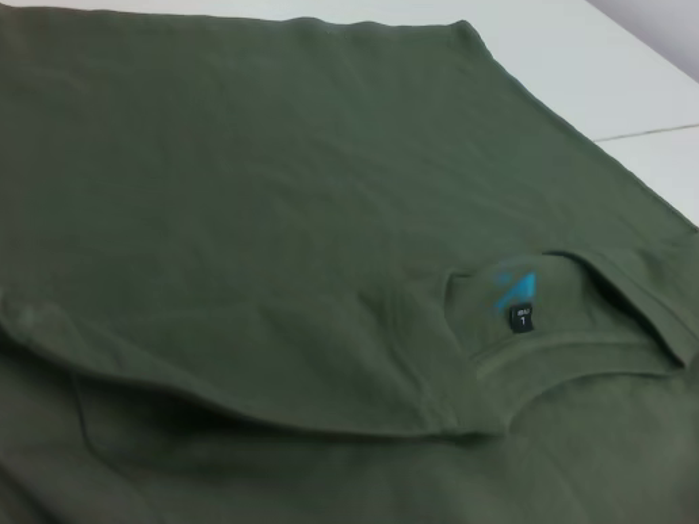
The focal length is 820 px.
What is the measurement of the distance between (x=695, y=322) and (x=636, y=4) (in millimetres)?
530

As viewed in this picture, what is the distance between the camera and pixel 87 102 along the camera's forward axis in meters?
0.426

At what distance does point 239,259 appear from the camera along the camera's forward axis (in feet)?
1.227

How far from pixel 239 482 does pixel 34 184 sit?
16.9cm

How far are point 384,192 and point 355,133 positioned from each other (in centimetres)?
5.9

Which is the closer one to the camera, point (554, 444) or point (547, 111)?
point (554, 444)

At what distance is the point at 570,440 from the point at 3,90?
1.038 feet

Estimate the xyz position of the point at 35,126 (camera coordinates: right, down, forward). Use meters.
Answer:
(-0.152, -0.066, 0.394)

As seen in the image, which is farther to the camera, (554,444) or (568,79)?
(568,79)

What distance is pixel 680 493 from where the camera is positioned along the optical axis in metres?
0.364

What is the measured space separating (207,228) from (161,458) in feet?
0.429

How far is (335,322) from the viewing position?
0.364 metres

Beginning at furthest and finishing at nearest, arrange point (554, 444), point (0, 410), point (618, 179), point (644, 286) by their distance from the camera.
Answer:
point (618, 179), point (644, 286), point (554, 444), point (0, 410)

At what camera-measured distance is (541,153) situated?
567 millimetres

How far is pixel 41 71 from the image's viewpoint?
43.1 centimetres

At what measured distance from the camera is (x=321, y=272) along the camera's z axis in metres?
0.388

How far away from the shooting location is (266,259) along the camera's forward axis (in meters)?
0.380

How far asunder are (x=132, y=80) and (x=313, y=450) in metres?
0.251

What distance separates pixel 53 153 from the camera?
38.4 centimetres

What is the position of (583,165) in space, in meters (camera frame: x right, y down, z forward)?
(0.160, -0.066, 0.576)

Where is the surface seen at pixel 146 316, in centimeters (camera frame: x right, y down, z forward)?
(-8.1, 2.2, 32.8)

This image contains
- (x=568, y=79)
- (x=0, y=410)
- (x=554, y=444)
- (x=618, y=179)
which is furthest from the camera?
(x=568, y=79)

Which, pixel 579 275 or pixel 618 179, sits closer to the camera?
pixel 579 275
